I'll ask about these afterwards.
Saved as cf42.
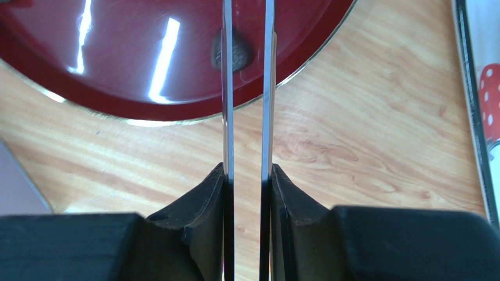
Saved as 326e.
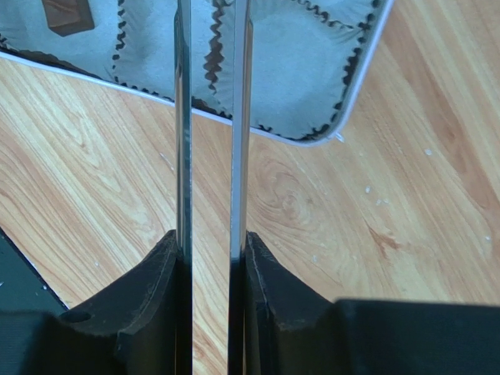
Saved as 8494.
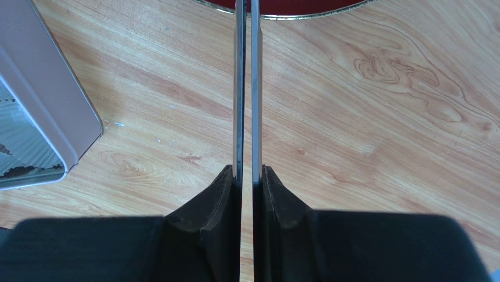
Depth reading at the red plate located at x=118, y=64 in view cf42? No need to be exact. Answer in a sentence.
Seen from the camera, the red plate located at x=118, y=64 in view cf42 lies at a depth of 20cm.
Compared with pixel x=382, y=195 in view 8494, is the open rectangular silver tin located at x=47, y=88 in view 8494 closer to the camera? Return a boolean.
true
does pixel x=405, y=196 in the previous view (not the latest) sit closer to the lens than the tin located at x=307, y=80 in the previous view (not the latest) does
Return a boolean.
false
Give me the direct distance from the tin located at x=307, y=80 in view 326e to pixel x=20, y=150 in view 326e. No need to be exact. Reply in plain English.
Straight-line distance, the tin located at x=307, y=80 in view 326e to pixel x=20, y=150 in view 326e: 18cm.
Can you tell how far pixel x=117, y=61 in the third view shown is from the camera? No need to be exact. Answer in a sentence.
Looking through the camera, pixel x=117, y=61 in the third view shown is about 20cm away.
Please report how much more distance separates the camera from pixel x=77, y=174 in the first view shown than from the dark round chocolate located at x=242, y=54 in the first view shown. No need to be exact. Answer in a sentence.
The range offset of pixel x=77, y=174 in the first view shown beyond the dark round chocolate located at x=242, y=54 in the first view shown is 6cm.
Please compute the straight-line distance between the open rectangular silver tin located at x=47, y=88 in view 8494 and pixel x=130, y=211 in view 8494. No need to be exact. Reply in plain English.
Straight-line distance, the open rectangular silver tin located at x=47, y=88 in view 8494 to pixel x=130, y=211 in view 8494: 17cm.
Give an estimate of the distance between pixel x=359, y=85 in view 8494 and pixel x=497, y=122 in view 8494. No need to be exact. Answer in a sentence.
The 3D distance between pixel x=359, y=85 in view 8494 and pixel x=497, y=122 in view 8494 comes to 15cm.
